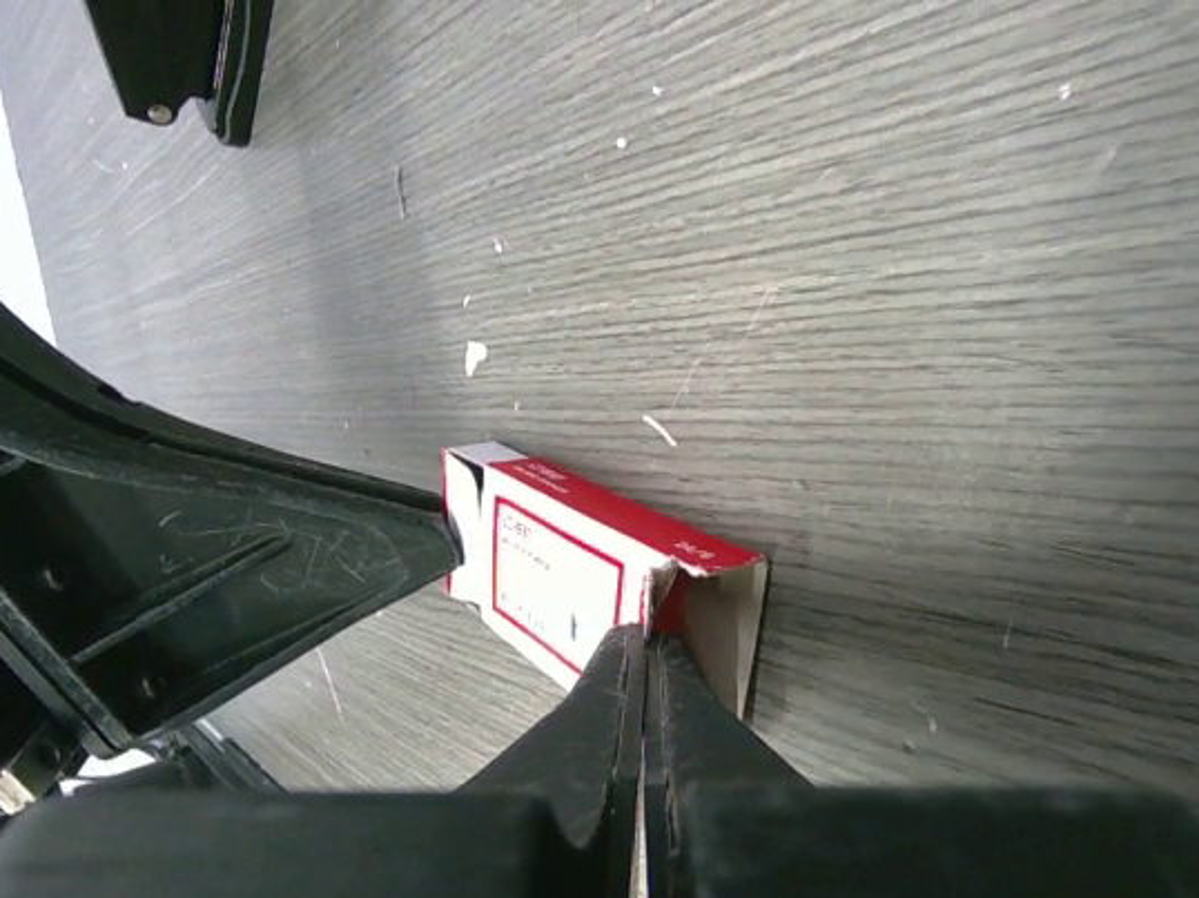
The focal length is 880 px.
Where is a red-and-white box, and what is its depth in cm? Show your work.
Pixel: (569, 562)
Endpoints: (552, 677), (630, 501)
Apparent span = sqrt((630 - 552)**2 + (677 - 501)**2) = 193 px
True span ~ 3.9 cm
Depth = focal length * true span / apparent span = 880 * 3.9 / 193 = 17.8 cm
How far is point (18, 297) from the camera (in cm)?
64.1
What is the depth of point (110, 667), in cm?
18.2
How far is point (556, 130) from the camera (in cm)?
16.6
